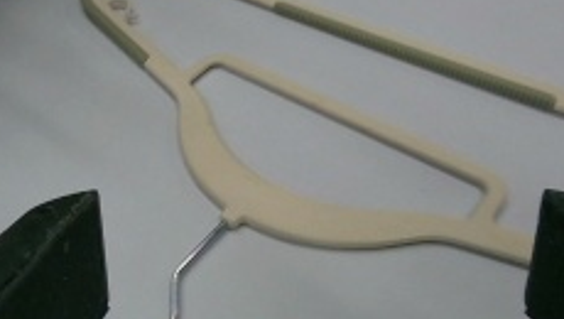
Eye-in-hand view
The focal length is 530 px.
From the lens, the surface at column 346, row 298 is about 176 mm away.
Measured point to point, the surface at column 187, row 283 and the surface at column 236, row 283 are 18 mm apart.
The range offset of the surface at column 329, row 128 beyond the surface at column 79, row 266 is 147 mm.
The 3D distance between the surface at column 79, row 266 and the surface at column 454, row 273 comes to 133 mm.
